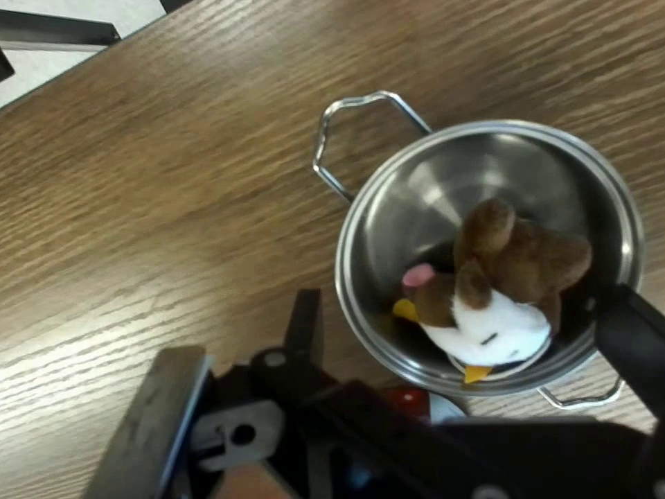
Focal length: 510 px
Input: How far does the camera sit from the small plush toy at 519,260 in inches? Number only.
Output: 5.7
Input: What depth does the camera see the spot at 42,242 at in inches? Number only.
Output: 8.8
Input: The shiny silver pot at 487,163 is how far from the camera in inches? Number only.
Output: 6.4
Input: Which is the closer of the two, the spot at 575,99 or the spot at 171,304?
Output: spot at 575,99
Input: Guess how far the spot at 80,339 is from the lens. Report lengths in inches. Number only.
Output: 9.4
Input: I want to know how far the spot at 639,471 is from the camera. Report lengths in inches. Number only.
Output: 2.7
Input: Quick one: the spot at 650,120 or the spot at 188,232, which is farther out from the camera?
Output: spot at 188,232
